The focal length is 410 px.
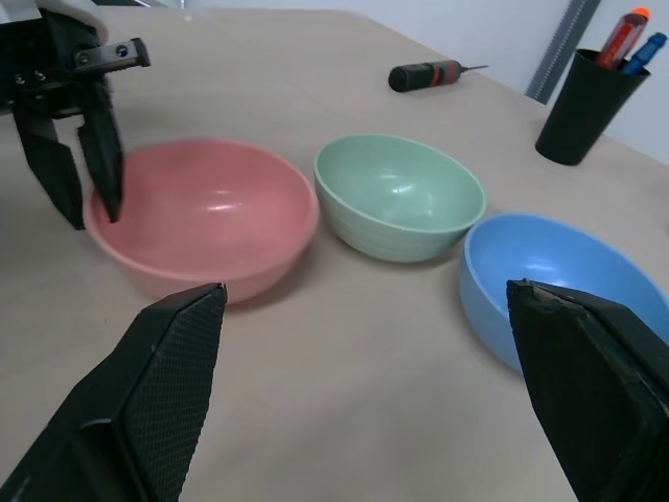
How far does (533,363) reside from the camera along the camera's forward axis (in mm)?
86

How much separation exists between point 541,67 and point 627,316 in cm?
96.8

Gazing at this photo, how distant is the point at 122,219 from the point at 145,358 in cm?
22.2

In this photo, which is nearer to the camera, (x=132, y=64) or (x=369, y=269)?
(x=132, y=64)

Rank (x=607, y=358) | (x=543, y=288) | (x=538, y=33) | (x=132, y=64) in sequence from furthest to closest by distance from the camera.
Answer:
(x=538, y=33) → (x=132, y=64) → (x=543, y=288) → (x=607, y=358)

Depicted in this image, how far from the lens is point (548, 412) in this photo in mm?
80

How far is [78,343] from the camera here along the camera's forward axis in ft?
0.736

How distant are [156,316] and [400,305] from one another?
0.743ft

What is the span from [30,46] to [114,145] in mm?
60

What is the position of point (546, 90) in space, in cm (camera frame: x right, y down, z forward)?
(46.3, -34.1, 87.0)

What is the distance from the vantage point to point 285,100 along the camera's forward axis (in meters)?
0.494

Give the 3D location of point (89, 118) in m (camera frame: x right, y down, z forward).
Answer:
(-0.132, -0.073, 0.227)

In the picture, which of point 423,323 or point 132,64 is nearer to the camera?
point 132,64

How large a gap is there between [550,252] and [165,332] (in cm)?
30.4

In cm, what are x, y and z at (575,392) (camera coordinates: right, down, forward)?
(4.3, 2.5, 7.2)

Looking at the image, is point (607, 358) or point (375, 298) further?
point (375, 298)

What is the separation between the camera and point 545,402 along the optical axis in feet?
0.268

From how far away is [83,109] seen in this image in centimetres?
22.9

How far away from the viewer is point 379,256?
11.63 inches

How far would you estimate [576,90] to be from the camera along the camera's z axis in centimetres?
46.6

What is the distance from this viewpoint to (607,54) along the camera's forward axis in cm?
43.8

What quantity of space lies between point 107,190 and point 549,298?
0.233 m

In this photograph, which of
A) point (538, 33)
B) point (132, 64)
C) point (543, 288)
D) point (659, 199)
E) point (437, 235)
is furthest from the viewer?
point (538, 33)
